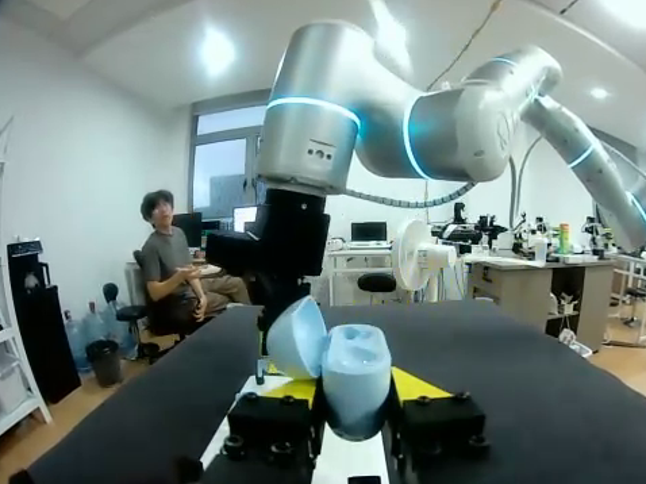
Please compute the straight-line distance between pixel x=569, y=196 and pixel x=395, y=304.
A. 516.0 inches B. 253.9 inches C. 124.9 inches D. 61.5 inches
C
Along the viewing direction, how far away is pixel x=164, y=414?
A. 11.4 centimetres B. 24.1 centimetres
B
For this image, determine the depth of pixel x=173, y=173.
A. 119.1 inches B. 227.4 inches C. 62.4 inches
A
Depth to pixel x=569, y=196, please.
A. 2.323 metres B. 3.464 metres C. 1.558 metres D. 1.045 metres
A
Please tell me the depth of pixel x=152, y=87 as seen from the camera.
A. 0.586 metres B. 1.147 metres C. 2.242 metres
C
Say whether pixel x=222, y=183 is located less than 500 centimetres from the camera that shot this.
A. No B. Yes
B
